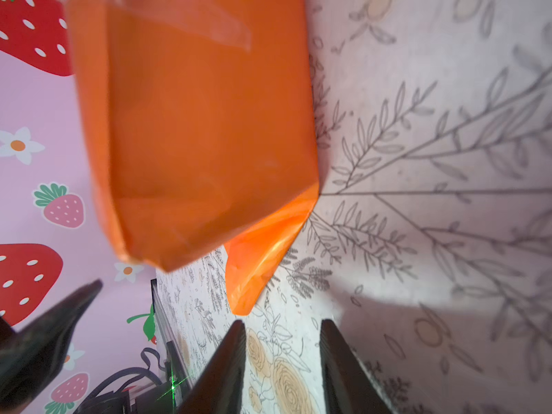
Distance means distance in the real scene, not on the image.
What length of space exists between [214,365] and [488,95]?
0.10 metres

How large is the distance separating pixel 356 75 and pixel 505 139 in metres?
0.05

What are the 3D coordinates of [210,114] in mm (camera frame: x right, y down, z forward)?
(-18, -24, 63)

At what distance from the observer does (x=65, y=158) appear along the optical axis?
0.49m

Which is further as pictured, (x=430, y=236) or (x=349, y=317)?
(x=349, y=317)

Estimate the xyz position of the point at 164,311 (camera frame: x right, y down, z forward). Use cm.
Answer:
(-23.5, 20.6, 50.2)

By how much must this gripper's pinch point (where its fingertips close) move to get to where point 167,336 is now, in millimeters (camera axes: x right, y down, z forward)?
(-228, 201, 397)

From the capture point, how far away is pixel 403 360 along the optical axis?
77 mm

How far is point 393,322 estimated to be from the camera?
79 millimetres

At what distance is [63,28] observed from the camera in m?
0.46

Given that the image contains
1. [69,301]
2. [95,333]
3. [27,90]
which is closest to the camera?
[69,301]

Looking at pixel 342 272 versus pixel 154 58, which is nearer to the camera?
pixel 154 58

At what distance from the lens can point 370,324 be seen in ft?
0.28

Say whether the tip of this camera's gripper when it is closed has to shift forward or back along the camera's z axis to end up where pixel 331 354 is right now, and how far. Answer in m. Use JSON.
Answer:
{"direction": "back", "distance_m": 0.021}

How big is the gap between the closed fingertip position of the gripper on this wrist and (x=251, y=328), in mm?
84

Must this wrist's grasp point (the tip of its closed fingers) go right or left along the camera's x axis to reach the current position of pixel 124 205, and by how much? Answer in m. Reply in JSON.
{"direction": "left", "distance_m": 0.037}

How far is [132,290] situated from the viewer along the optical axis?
605mm

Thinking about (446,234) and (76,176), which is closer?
(446,234)

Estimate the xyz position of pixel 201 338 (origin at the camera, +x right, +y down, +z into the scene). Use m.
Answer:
(-0.089, 0.148, 0.286)

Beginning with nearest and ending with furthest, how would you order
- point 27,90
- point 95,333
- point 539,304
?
point 539,304 < point 27,90 < point 95,333

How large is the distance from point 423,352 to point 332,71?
0.10 m

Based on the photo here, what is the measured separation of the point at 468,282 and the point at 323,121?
0.230 ft

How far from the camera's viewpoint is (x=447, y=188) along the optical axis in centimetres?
6.2

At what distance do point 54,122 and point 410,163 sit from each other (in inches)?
25.43

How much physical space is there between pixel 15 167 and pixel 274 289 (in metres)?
0.60

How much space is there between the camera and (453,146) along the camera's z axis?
0.197 ft

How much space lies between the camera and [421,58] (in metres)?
0.06
